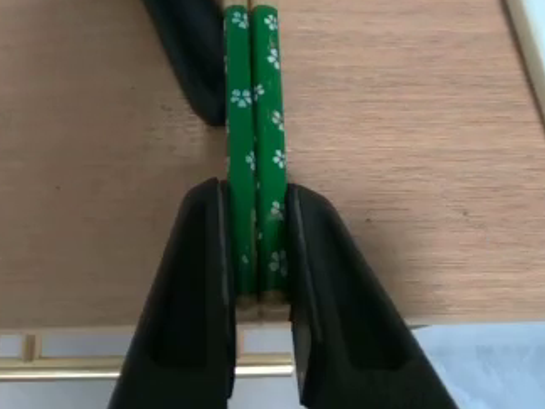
Is pixel (466, 283) at less than 400 mm from the camera?
(1) Yes
(2) No
Answer: (1)
How far is the black spoon located at (164, 15) from me, looking through this camera?
(1) 158 mm
(2) 315 mm
Answer: (1)
So how far away from us is pixel (209, 140) in this picture?
(1) 276 mm
(2) 480 mm
(3) 91 mm
(4) 159 mm
Answer: (4)
How far away from the viewer does pixel (259, 76) sit?
(1) 157 mm
(2) 294 mm
Answer: (1)
